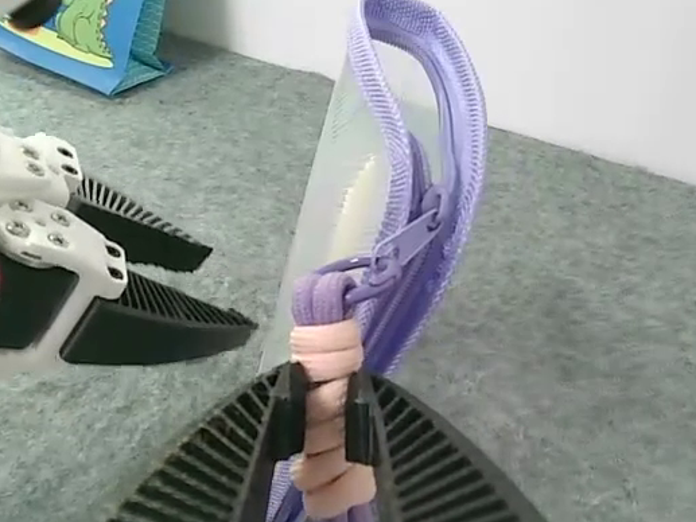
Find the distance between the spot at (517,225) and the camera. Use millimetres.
That's 456 mm.
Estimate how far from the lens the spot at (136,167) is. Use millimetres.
Around 498 mm.
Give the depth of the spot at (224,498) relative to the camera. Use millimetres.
94 mm.
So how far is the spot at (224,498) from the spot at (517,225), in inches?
That's roughly 15.6 in.
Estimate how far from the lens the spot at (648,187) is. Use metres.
About 0.497 m.
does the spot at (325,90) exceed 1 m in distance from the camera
no
